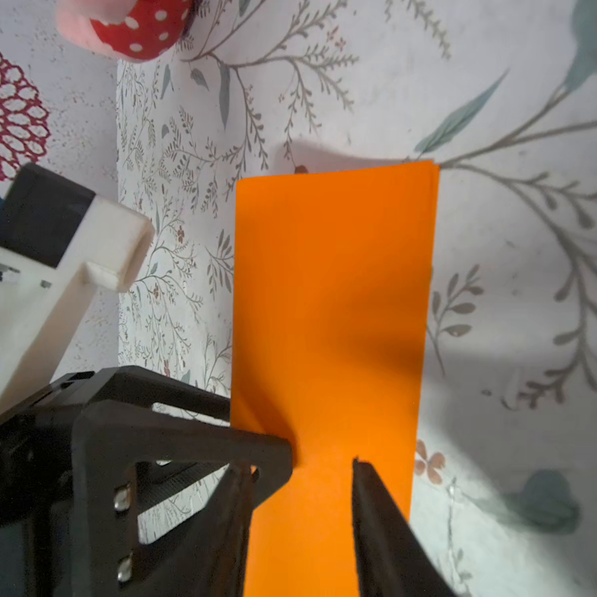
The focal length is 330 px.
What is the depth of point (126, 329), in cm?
46.3
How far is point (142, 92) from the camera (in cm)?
36.0
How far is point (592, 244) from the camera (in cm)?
7.5
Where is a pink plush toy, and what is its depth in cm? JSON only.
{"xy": [113, 21], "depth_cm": 19.5}
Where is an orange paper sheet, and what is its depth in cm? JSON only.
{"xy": [332, 235], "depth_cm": 12.7}
